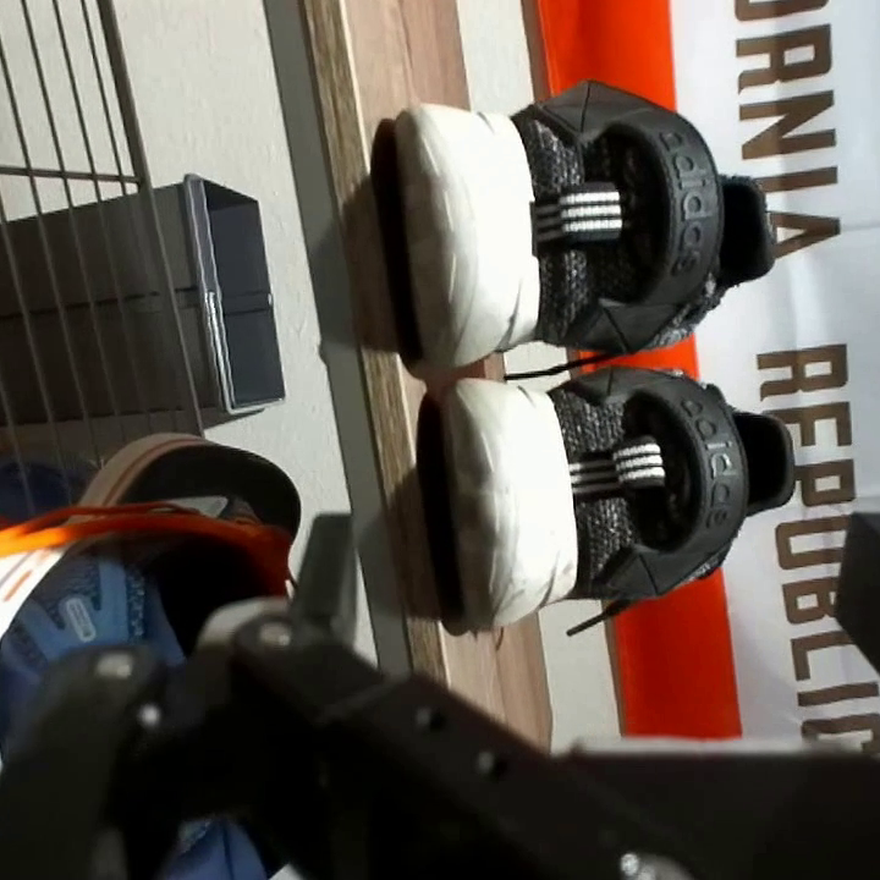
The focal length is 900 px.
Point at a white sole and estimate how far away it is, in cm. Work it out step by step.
Position in the image: (461, 148)
Edges: (458, 108), (485, 356)
Size in pixels = √((485 − 458)² + (356 − 108)²) = 249 px
Physical size ≈ 7.4 cm
Distance = focal length × physical size / size in pixels = 900 × 7.4 / 249 = 26.7 cm
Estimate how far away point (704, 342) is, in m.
0.857
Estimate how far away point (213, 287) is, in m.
0.831
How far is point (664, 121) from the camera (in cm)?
25.4
